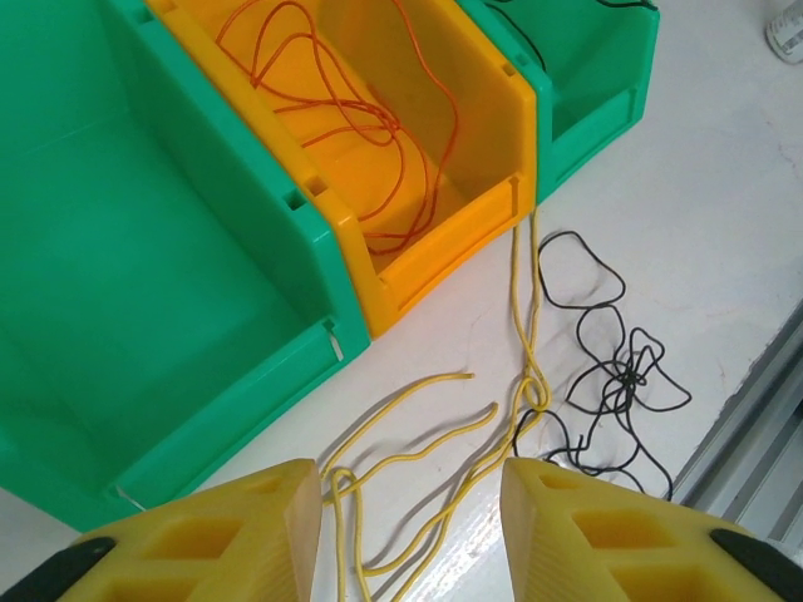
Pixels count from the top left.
<question>To reach the orange bin at (349,174), how far do I go left or right, up or down, forward or back, in centimetres?</question>
<answer>left by 3.2cm, then up by 1.7cm, then forward by 20.4cm</answer>
<question>Compute the depth of the green bin at (180,301) in camera coordinates. Measure in centimetres.</question>
<answer>22.5cm</answer>
<question>Find the left/right offset of the green bin at (180,301) relative to the tips of the gripper. Measure in centimetres.</question>
<answer>left by 10.4cm</answer>
